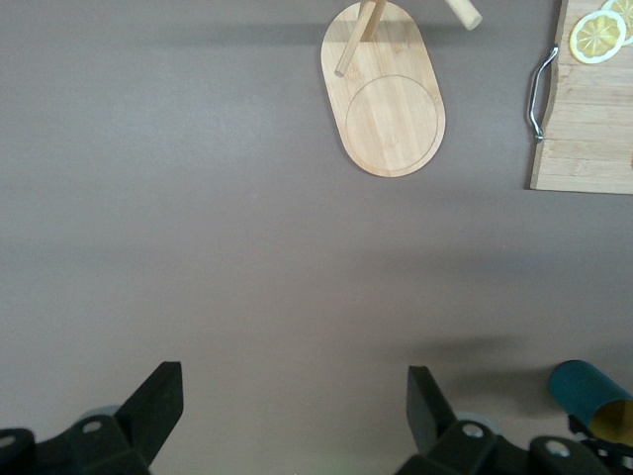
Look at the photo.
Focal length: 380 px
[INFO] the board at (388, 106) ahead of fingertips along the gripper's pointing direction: 34.6cm
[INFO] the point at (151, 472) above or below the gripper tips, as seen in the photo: below
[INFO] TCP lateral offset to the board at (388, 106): right 9.8cm
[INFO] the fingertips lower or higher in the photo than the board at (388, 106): lower
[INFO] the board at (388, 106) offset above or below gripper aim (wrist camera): up 20.6cm
